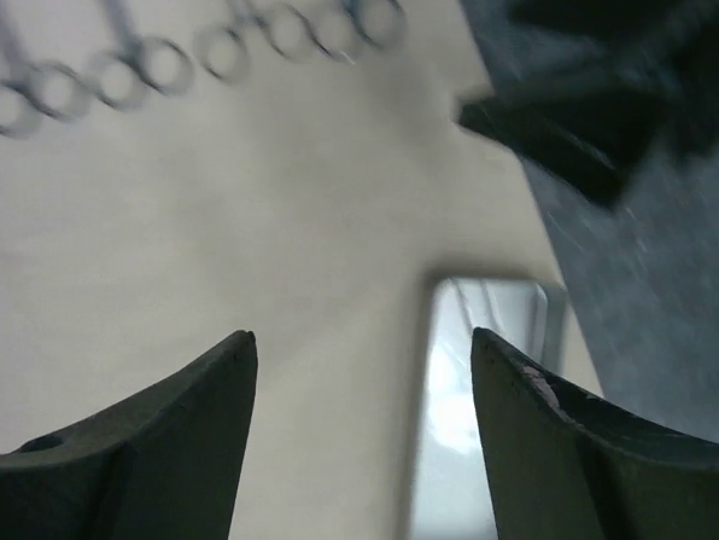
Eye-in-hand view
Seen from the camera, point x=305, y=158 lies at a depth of 30 centimeters.
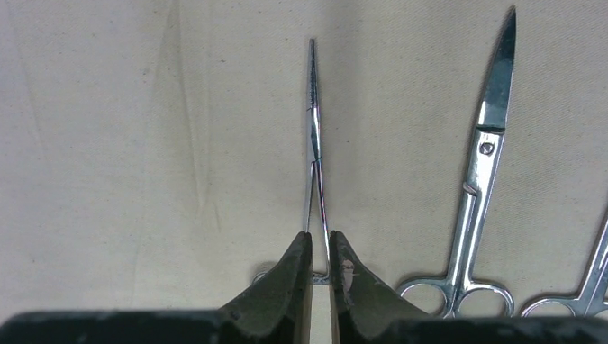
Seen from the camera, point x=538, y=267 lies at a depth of 16 centimeters.
